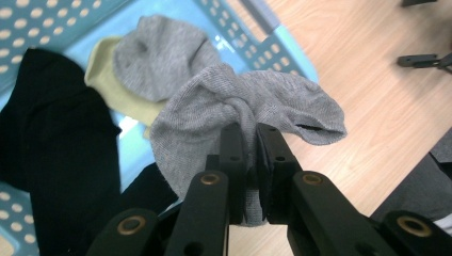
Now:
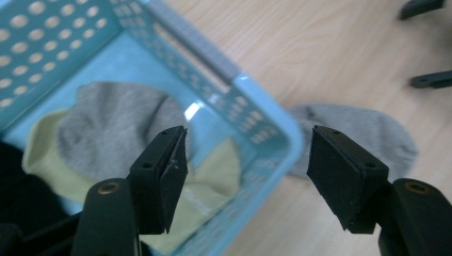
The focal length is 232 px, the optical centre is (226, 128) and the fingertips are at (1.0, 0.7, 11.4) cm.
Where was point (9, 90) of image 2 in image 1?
[77, 10]
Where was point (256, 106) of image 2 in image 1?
[287, 52]
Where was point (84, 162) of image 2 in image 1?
[136, 82]
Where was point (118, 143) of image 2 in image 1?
[172, 68]
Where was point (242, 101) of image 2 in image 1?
[275, 48]
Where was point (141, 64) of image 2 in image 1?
[184, 8]
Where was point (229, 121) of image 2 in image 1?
[254, 68]
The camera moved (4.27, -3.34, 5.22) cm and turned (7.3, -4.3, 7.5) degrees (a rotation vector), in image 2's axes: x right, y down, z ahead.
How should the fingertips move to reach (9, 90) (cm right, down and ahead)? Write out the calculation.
Match in image 1: (77, 10)
Lens distortion: small
Corrected for the turn = (77, 10) rotated by (-7.3, 4.3, -7.5) degrees = (96, 66)
Shift in x = 96 - 9 = 87 px
Pixels from centre = 96 - 226 = -130 px
Depth = (focal length * move right - pixels from centre * move ahead) / shift = (232 * 4.27 - (-130) * 5.22) / 87 = (990.64 - (-678.6)) / 87 = 1669.24 / 87 = 19.2 cm
Right of the camera: about -18.1 cm
Down from the camera: about -3.2 cm
From the fingertips = (right, down, depth) - fingertips = (-18.1, -3.2, 19.2) - (1.0, 0.7, 11.4) = (-19.1, -3.9, 7.8) cm
Is that point where the fingertips would close? no
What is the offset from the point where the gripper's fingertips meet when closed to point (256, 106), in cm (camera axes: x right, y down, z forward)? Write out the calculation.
Match in image 1: (287, 52)
Lens distortion: small
Corrected for the turn = (287, 52) rotated by (-7.3, 4.3, -7.5) degrees = (295, 74)
Shift in x = 295 - 256 = 39 px
Pixels from centre = 295 - 226 = 69 px
Depth = (focal length * move right - pixels from centre * move ahead) / shift = (232 * 4.27 - 69 * 5.22) / 39 = (990.64 - 360.18) / 39 = 630.46 / 39 = 16.2 cm
Right of the camera = (x - centre x) * depth / focal length = (256 - 226) * 16.2 / 232 = 2.1 cm
Down from the camera = (y - centre y) * depth / focal length = (106 - 128) * 16.2 / 232 = -1.5 cm
From the fingertips = (right, down, depth) - fingertips = (2.1, -1.5, 16.2) - (1.0, 0.7, 11.4) = (1.1, -2.2, 4.8) cm
Is that point where the fingertips would close? no
